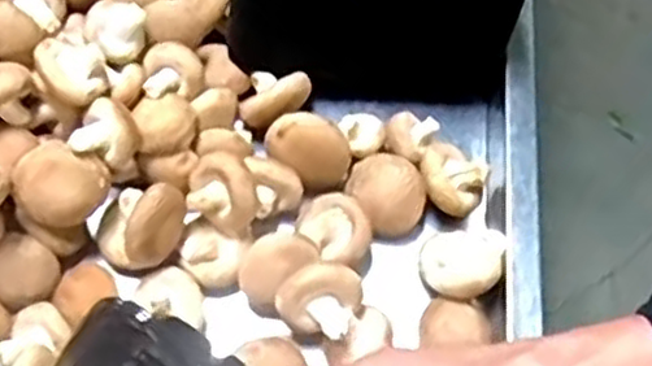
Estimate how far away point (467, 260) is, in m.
0.536
